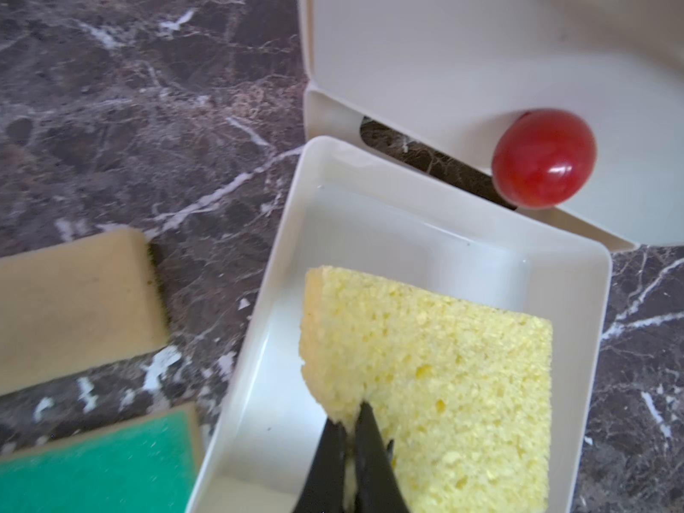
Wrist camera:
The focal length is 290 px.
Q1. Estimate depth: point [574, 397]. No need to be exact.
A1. 6 in

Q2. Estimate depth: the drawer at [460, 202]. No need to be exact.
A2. 6 in

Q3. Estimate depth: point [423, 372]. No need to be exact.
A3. 4 in

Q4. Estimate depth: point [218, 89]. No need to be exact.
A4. 8 in

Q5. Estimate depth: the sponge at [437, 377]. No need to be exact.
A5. 4 in

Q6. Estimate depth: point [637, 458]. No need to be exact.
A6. 8 in

